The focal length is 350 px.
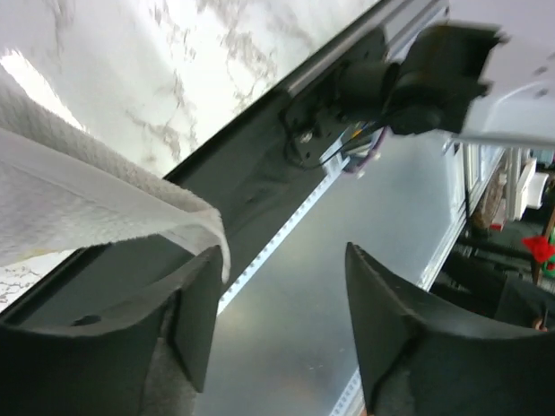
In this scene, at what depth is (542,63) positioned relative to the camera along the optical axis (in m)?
0.26

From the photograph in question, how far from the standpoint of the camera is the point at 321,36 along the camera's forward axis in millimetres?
356

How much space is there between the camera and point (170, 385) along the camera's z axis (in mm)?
84

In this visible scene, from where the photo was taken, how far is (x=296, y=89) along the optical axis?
342 mm

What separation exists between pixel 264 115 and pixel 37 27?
0.573 ft

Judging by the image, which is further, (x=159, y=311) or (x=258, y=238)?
(x=258, y=238)

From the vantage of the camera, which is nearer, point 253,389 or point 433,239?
point 253,389

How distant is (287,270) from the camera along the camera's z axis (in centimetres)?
39.3

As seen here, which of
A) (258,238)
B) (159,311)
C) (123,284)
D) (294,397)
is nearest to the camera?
(159,311)

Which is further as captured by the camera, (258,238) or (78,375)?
(258,238)

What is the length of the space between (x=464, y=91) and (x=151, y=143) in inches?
9.41

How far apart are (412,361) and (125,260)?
0.23 m

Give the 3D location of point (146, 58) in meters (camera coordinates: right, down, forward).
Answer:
(-0.088, -0.100, 0.237)

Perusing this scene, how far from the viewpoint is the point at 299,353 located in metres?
0.44

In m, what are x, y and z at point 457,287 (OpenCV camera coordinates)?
(1.182, 0.521, 2.256)

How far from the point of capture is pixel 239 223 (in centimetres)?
32.4

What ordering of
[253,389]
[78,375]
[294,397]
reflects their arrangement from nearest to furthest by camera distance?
[78,375] < [253,389] < [294,397]

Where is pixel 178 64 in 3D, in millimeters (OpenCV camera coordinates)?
(-71, -104, 254)

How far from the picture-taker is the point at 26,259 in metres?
0.21

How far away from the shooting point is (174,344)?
86mm

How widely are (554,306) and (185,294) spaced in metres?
2.44

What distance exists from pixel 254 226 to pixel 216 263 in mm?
204

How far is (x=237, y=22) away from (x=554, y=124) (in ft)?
0.84
